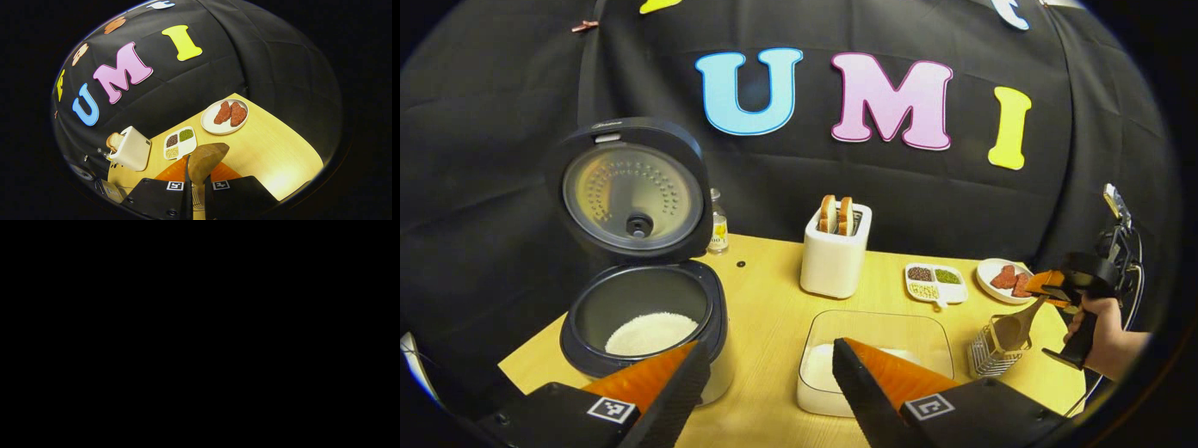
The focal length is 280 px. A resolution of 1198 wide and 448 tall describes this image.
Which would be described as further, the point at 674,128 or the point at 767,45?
the point at 767,45

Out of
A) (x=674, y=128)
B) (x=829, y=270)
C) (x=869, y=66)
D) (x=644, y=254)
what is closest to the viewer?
(x=674, y=128)

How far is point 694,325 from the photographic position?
0.387m

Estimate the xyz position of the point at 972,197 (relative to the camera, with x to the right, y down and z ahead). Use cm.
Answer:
(52.9, -9.1, 71.4)

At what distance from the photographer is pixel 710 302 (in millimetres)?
323

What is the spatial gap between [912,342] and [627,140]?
532 millimetres

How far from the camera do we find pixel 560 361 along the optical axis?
28.9 centimetres

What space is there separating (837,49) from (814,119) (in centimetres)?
25.2

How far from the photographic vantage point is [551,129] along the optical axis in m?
0.582

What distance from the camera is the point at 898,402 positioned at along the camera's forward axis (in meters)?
0.075

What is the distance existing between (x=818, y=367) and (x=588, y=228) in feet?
1.402

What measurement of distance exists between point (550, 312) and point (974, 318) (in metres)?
1.271

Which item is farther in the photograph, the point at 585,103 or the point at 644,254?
the point at 585,103

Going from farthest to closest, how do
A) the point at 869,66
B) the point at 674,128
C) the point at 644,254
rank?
the point at 869,66
the point at 644,254
the point at 674,128

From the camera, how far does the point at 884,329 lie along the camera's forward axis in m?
0.405

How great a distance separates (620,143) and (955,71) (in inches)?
32.97

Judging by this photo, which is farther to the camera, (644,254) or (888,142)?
(888,142)

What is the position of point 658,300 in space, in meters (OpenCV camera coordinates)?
(-0.229, 0.146, 0.394)

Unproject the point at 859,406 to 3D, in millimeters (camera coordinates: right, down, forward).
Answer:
(30, 91, 94)

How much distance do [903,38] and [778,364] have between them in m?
0.930

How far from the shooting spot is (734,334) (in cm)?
46.0

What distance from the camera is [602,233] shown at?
33.9 centimetres

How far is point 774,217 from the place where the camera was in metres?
0.825
